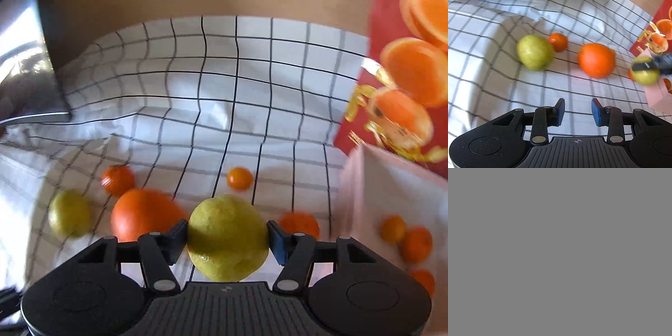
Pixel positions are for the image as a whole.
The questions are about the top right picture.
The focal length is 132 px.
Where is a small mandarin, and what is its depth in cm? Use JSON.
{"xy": [558, 42], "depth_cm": 27.1}
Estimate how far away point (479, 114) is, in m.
0.126
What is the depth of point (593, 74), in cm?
26.1
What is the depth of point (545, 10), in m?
0.324
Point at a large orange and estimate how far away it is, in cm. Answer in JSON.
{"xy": [596, 60], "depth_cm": 24.5}
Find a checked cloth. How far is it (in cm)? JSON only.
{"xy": [489, 27], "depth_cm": 18.3}
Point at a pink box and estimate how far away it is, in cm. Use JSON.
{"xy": [663, 99], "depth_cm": 27.0}
